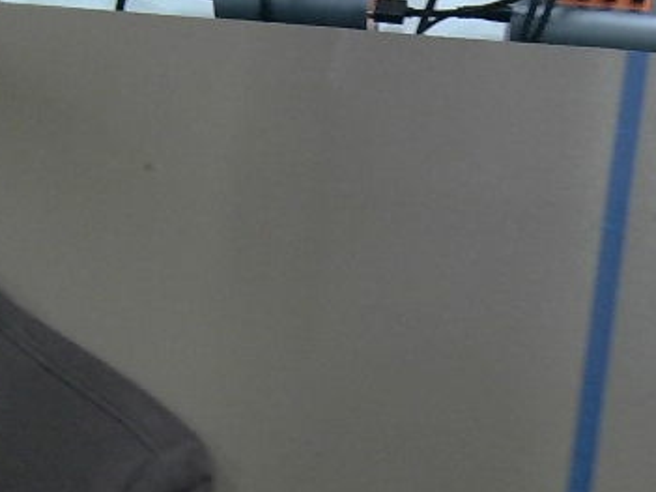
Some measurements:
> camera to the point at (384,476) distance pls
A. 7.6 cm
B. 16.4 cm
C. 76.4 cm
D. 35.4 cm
D. 35.4 cm
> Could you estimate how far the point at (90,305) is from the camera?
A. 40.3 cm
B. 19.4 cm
A. 40.3 cm
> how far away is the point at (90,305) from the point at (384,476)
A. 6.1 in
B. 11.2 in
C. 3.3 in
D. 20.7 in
A. 6.1 in
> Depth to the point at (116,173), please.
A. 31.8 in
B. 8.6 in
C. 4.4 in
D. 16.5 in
D. 16.5 in
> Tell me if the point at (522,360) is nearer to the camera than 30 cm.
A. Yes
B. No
B. No
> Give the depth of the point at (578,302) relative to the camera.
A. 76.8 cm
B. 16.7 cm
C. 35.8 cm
C. 35.8 cm
